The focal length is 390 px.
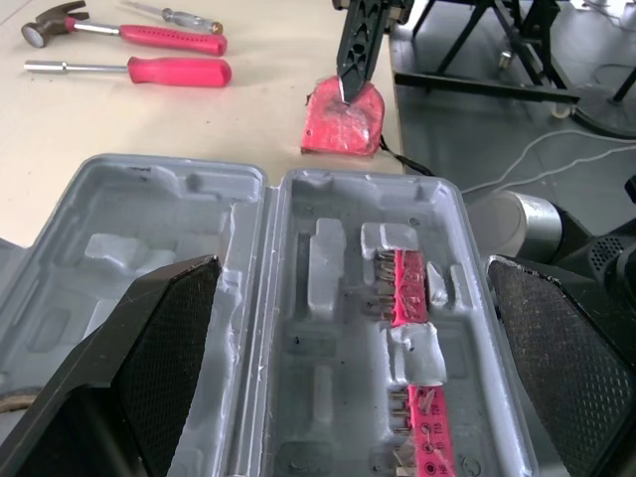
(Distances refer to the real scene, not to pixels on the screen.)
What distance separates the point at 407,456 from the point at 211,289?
0.123 metres

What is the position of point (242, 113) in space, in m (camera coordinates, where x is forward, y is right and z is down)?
(0.327, -0.064, -0.104)

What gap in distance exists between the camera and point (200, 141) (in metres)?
0.299

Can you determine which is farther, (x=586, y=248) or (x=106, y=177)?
(x=586, y=248)

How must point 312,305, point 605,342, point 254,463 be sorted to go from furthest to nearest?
point 312,305
point 254,463
point 605,342

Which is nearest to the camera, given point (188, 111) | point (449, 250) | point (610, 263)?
point (449, 250)

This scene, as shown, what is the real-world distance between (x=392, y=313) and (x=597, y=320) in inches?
5.81

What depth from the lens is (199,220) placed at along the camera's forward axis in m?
0.248

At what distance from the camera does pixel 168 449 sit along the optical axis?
0.229 feet

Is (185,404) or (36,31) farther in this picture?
(36,31)

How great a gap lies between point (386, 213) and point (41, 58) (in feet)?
1.131

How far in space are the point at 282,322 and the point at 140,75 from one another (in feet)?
0.870

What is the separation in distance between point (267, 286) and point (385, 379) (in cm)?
7.5

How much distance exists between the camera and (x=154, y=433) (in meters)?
0.065

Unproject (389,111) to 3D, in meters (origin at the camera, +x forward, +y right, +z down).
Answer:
(0.342, 0.061, -0.111)

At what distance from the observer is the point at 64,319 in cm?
19.6

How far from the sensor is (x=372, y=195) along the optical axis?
0.862 ft

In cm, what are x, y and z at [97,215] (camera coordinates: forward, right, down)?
(24.1, -13.7, -1.4)

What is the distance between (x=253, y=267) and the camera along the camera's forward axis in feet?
0.701

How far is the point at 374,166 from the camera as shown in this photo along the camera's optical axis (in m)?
0.297

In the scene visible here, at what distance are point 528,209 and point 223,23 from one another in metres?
0.365

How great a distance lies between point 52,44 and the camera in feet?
1.206

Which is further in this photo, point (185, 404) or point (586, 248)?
point (586, 248)
